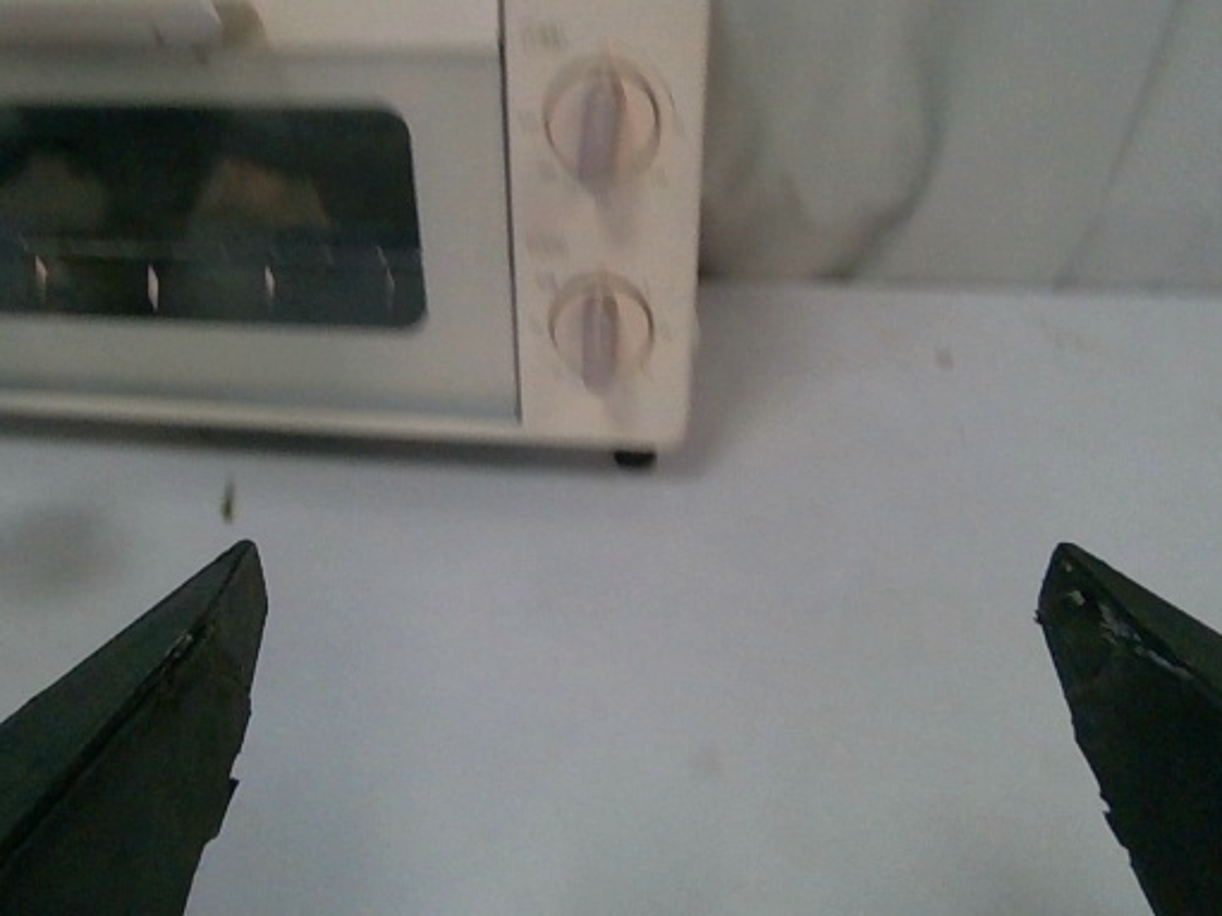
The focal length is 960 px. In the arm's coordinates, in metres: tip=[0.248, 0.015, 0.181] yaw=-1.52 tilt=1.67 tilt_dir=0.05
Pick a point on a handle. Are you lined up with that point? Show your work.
Handle: at (20, 13)
Spot straight below the gripper: below the picture
Error right in the picture ≈ -0.178 m
Error up in the picture ≈ 0.238 m
Picture right, in the arm's axes = (cos(yaw), sin(yaw)) = (cos(-1.52), sin(-1.52)) = (0.051, -0.999)
Picture up, in the arm's axes = (-sin(yaw), cos(yaw)) = (0.999, 0.051)
Move = error right · picture right + error up · picture up = -0.178 · (0.051, -0.999) + 0.238 · (0.999, 0.051) = (0.229, 0.190) m
New position = tip + move = (0.248, 0.015) + (0.229, 0.190) = (0.477, 0.205) m
Length of the move = √(0.229² + 0.190²) = 0.298 m
Lined up (within 0.02 m)? 0.298 ≥ 0.02, so no
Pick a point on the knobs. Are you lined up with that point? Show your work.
Knobs: at (606, 125)
Spot straight below the gripper: below the picture
Error right in the picture ≈ 0.008 m
Error up in the picture ≈ 0.218 m
Picture right, in the arm's axes = (cos(yaw), sin(yaw)) = (cos(-1.52), sin(-1.52)) = (0.051, -0.999)
Picture up, in the arm's axes = (-sin(yaw), cos(yaw)) = (0.999, 0.051)
Move = error right · picture right + error up · picture up = 0.008 · (0.051, -0.999) + 0.218 · (0.999, 0.051) = (0.218, 0.003) m
New position = tip + move = (0.248, 0.015) + (0.218, 0.003) = (0.466, 0.018) m
Length of the move = √(0.218² + 0.003²) = 0.218 m
Lined up (within 0.02 m)? 0.218 ≥ 0.02, so no
